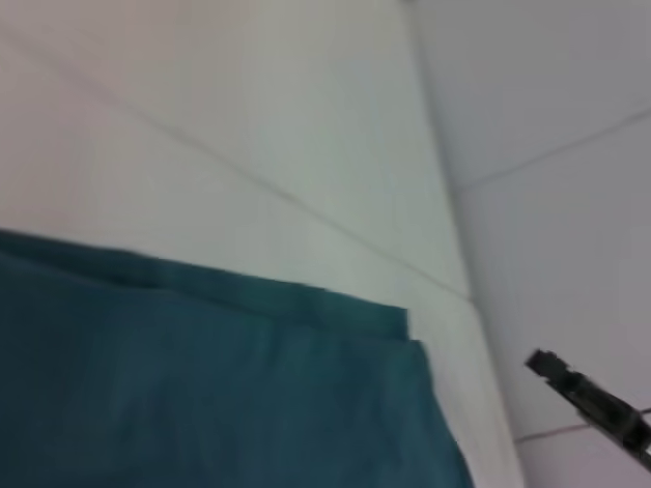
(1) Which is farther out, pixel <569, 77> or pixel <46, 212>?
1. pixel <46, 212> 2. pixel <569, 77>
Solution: 2. pixel <569, 77>
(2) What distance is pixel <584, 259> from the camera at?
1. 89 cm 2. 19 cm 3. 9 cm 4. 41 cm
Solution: 1. 89 cm
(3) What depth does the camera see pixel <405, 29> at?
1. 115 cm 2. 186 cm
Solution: 1. 115 cm
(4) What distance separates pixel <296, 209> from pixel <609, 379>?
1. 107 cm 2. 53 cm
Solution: 2. 53 cm
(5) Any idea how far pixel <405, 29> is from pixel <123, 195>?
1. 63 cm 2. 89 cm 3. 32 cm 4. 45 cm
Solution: 2. 89 cm
